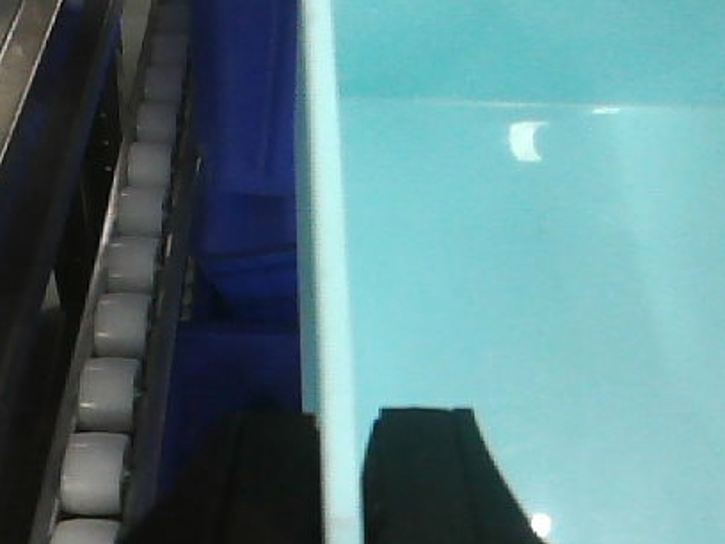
Locate a blue bin and estimate the distance from the camera (inches).
<619, 256>, 9.0 inches
hey which is further back, point <79, 363> or point <166, 136>
point <166, 136>
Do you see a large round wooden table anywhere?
no
What's the camera's distance to point <541, 52> in inches?
8.8
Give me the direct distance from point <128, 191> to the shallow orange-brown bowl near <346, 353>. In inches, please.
no shallow orange-brown bowl in view
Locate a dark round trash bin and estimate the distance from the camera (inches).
not found
